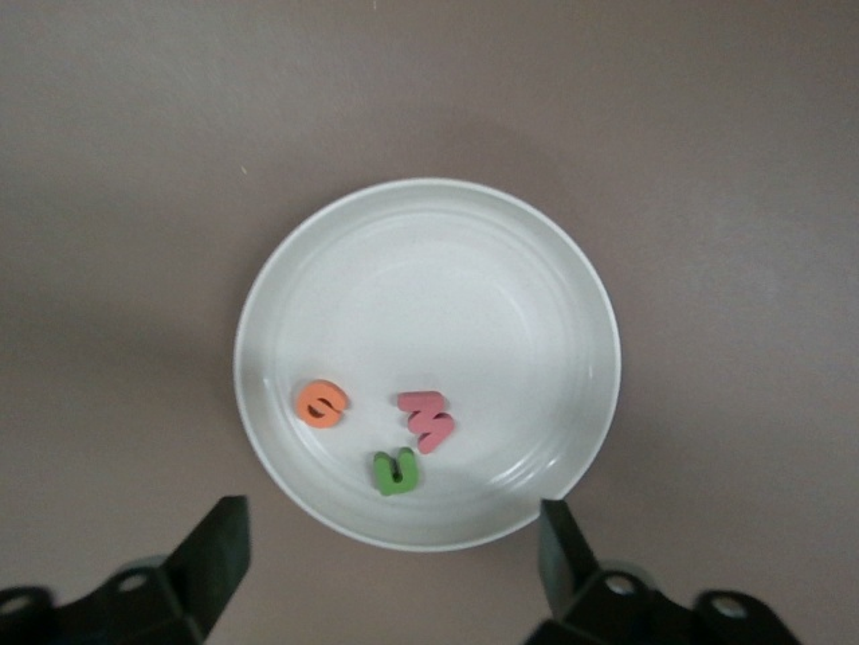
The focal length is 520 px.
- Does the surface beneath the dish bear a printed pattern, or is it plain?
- The surface is a plain greyish brown with no printed pattern.
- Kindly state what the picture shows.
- The picture shows a white plate with three small, colourful character-shaped pieces on it, viewed from above between two dark gripper fingers.
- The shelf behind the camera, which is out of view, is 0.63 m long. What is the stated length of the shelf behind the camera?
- 0.63 m
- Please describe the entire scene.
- A round white plate rests on a plain greyish-brown surface, holding three small coloured pieces shaped like letters or numerals: one orange, one pink and one green. Two black gripper fingers extend into view from the lower left and lower right corners.
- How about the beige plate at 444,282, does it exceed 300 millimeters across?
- No.
